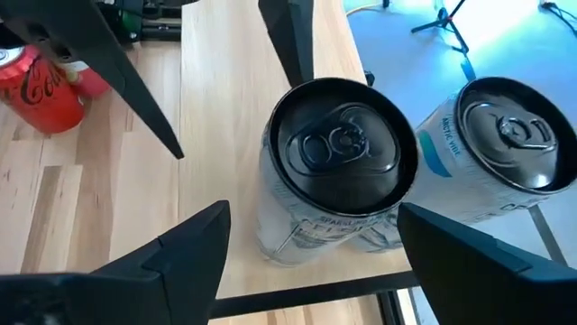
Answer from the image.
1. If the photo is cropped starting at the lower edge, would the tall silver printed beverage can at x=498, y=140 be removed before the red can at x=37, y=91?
yes
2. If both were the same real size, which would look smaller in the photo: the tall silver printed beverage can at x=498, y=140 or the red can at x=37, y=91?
the red can
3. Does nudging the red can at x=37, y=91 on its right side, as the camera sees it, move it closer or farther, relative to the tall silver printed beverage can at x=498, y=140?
farther
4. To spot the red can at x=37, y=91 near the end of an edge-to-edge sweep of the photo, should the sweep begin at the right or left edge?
right
